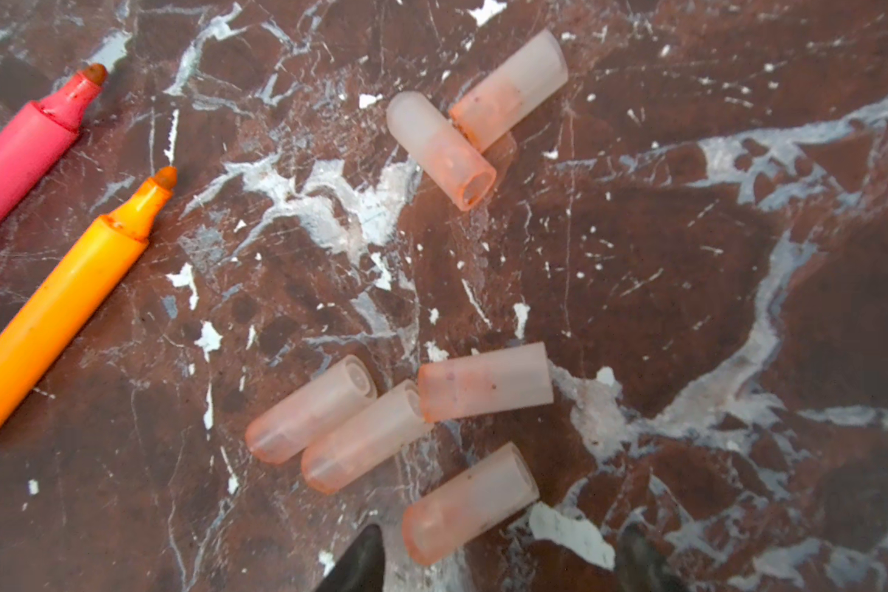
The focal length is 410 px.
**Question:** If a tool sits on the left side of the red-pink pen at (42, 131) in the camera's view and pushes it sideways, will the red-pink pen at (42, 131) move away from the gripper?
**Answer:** no

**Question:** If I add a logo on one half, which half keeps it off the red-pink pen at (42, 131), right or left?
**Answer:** right

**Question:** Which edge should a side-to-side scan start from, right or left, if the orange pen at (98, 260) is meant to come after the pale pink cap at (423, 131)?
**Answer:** right

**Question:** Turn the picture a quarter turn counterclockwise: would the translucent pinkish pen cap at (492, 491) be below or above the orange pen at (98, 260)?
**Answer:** above

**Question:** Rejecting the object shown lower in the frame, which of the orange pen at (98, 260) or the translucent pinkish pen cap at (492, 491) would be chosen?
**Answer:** the orange pen

